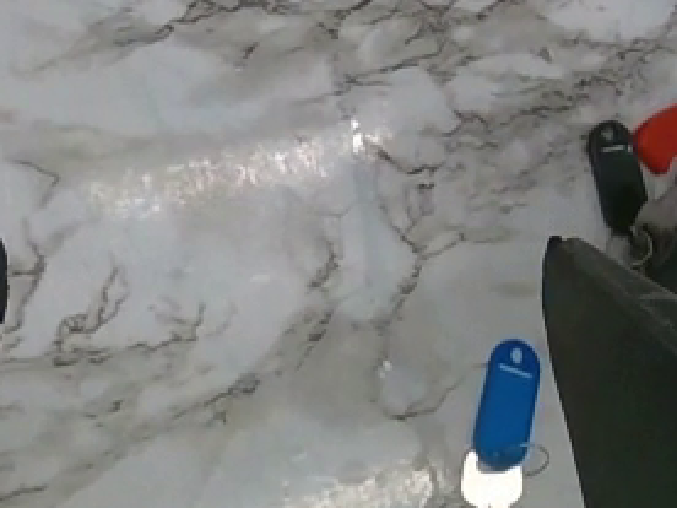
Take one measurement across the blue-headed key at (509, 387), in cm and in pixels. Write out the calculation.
Real span ≈ 4.8 cm
Opposite edges: (495, 469), (518, 341)
Apparent span = sqrt((518 - 495)^2 + (469 - 341)^2) = 130 px
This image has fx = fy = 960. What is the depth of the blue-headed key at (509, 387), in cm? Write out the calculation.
Depth = focal length * real span / apparent span = 960 * 4.8 / 130 = 35.4 cm
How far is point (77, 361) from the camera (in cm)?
30.5
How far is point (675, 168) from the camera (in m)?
0.42
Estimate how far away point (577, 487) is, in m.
0.37
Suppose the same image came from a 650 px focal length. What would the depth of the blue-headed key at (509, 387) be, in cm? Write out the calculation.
Depth = focal length * real span / apparent span = 650 * 4.8 / 130 = 24.0 cm
